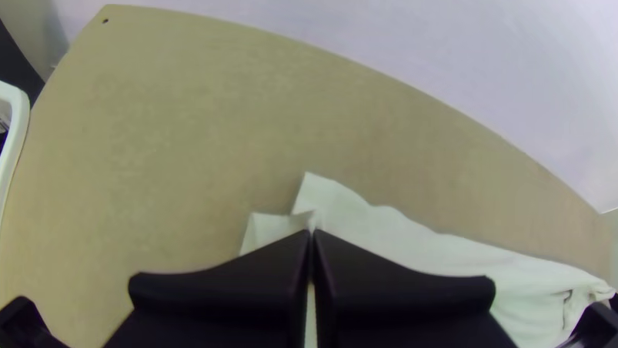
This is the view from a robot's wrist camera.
Prompt: depth from camera for the point at [349, 33]
Use m. Answer in JSON.
Response: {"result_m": 0.313}

Prompt: From this vantage point, how far off is the point at [359, 222] in m? Answer in JSON.
Response: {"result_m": 0.177}

Prompt: camera-to-point at [496, 31] minus camera-to-point at [420, 234] in m? Answer in JSON.
Response: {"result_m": 0.045}

